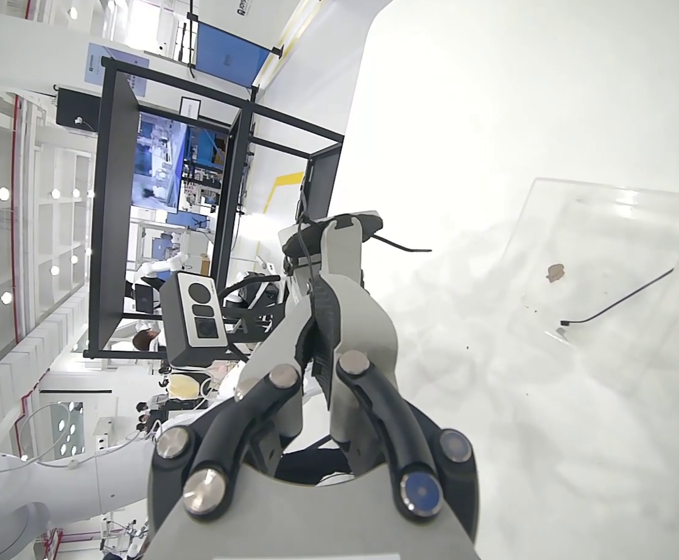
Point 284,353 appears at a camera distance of 9.4 centimetres.
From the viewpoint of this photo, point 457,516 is 6.0 centimetres away.
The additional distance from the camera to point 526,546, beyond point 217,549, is 16.8 centimetres.
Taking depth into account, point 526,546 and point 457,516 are 24.9 centimetres apart.
